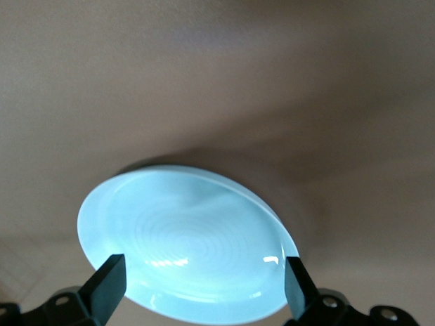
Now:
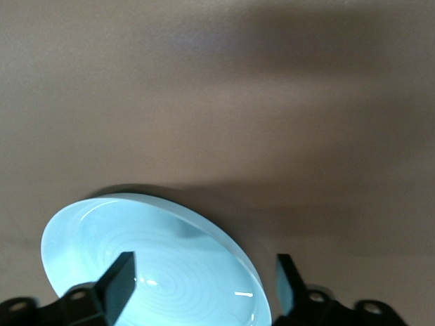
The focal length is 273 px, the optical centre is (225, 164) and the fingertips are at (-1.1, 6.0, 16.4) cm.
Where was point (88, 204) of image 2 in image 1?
[110, 186]
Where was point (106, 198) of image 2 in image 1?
[124, 177]
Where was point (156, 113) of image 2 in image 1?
[157, 85]
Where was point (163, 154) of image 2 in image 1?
[170, 123]
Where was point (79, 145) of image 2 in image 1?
[92, 132]
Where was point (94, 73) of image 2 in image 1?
[92, 58]
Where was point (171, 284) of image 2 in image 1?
[202, 247]
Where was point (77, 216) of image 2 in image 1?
[104, 200]
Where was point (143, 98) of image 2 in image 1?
[141, 72]
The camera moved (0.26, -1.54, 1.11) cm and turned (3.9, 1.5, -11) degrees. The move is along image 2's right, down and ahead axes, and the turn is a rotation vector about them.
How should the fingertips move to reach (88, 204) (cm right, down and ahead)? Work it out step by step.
In image 1: (110, 186)
Lens distortion: small
With the camera's turn undone = (110, 186) rotated by (-3.9, -1.5, 11) degrees = (97, 182)
Parallax in y = 182 - 204 = -22 px
Pixels from centre = 182 - 164 = 18 px
Depth = (focal length * move down - pixels from centre * move ahead) / parallax = (273 * (-1.54) - 18 * 1.11) / (-22) = (-420.42 - 19.98) / (-22) = -440.4 / (-22) = 20.0 cm
Right of the camera ≈ -10.2 cm
Down from the camera ≈ 3.0 cm
Offset = (right, down, depth) - fingertips = (-10.2, 3.0, 20.0) - (-1.1, 6.0, 16.4) = (-9.1, -3.0, 3.6) cm
Between the fingers? no
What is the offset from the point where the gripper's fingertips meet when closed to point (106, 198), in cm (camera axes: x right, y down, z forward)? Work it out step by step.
In image 1: (124, 177)
Lens distortion: small
With the camera's turn undone = (124, 177) rotated by (-3.9, -1.5, 11) degrees = (113, 175)
Parallax in y = 175 - 198 = -23 px
Pixels from centre = 175 - 164 = 11 px
Depth = (focal length * move down - pixels from centre * move ahead) / parallax = (273 * (-1.54) - 11 * 1.11) / (-23) = (-420.42 - 12.21) / (-23) = -432.63 / (-23) = 18.8 cm
Right of the camera = (x - centre x) * depth / focal length = (106 - 225) * 18.8 / 273 = -8.2 cm
Down from the camera = (y - centre y) * depth / focal length = (198 - 164) * 18.8 / 273 = 2.3 cm
Offset = (right, down, depth) - fingertips = (-8.2, 2.3, 18.8) - (-1.1, 6.0, 16.4) = (-7.1, -3.7, 2.4) cm
Between the fingers? no
